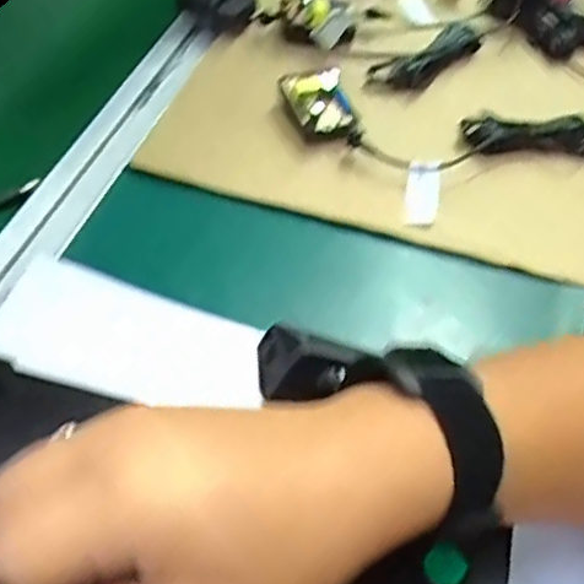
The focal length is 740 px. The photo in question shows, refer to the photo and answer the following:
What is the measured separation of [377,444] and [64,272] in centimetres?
24.5

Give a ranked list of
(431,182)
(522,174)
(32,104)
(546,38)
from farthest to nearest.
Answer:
(32,104), (546,38), (522,174), (431,182)

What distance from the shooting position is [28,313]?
0.39 meters

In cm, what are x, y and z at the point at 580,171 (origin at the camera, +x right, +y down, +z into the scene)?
(20.4, -8.5, 51.4)

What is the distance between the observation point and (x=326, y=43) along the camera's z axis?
568 millimetres

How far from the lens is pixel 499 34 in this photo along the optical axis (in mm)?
608

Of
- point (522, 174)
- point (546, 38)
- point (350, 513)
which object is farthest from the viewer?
point (546, 38)

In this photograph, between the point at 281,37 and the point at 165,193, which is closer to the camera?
the point at 165,193

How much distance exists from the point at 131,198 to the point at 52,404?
0.19 m

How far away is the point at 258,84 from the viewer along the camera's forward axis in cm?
54.0

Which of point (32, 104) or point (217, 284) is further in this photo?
point (32, 104)

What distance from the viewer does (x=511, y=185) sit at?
21.78 inches

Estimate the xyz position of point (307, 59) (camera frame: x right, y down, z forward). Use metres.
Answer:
(0.012, -0.179, 0.566)

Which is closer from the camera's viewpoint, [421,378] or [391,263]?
[421,378]

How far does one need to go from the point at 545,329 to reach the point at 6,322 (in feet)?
0.97

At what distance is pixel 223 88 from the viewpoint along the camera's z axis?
0.53m

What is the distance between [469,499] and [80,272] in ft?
0.85

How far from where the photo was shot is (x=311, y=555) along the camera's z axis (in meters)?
0.20

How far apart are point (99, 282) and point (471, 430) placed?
0.793 feet

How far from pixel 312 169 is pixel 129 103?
0.452 ft

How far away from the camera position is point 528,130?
0.51 metres

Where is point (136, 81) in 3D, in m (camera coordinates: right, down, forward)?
(-0.113, -0.154, 0.541)

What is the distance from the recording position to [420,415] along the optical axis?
230 mm
